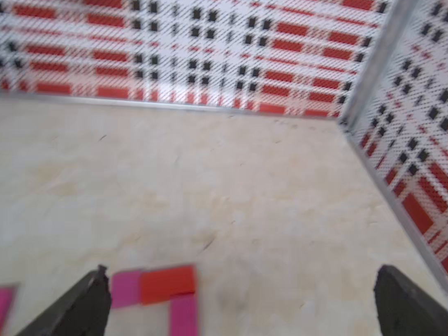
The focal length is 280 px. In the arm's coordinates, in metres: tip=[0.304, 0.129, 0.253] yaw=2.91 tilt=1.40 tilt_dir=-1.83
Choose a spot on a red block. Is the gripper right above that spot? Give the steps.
Red block: pixel (165, 283)
Where the gripper would land: below the picture
Offset right in the picture ≈ -0.048 m
Offset up in the picture ≈ 0.115 m
Picture right, in the arm's axes = (cos(yaw), sin(yaw)) = (cos(2.91), sin(2.91)) = (-0.973, 0.230)
Picture up, in the arm's axes = (-sin(yaw), cos(yaw)) = (-0.230, -0.973)
Move = offset right × picture right + offset up × picture up = -0.048 × (-0.973, 0.230) + 0.115 × (-0.230, -0.973) = (0.020, -0.123) m
New position = tip + move = (0.304, 0.129) + (0.020, -0.123) = (0.324, 0.006) m
Distance to move = √(0.020² + (-0.123)²) = 0.125 m
Lined up (within 0.02 m)? 0.125 ≥ 0.02, so no
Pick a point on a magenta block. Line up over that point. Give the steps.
Magenta block: pixel (127, 278)
Where the gripper would land: below the picture
Offset right in the picture ≈ -0.094 m
Offset up in the picture ≈ 0.120 m
Picture right, in the arm's axes = (cos(yaw), sin(yaw)) = (cos(2.91), sin(2.91)) = (-0.973, 0.230)
Picture up, in the arm's axes = (-sin(yaw), cos(yaw)) = (-0.230, -0.973)
Move = offset right × picture right + offset up × picture up = -0.094 × (-0.973, 0.230) + 0.120 × (-0.230, -0.973) = (0.064, -0.138) m
New position = tip + move = (0.304, 0.129) + (0.064, -0.138) = (0.368, -0.009) m
Distance to move = √(0.064² + (-0.138)²) = 0.152 m
Lined up before moving (within 0.02 m)? 0.152 ≥ 0.02, so no
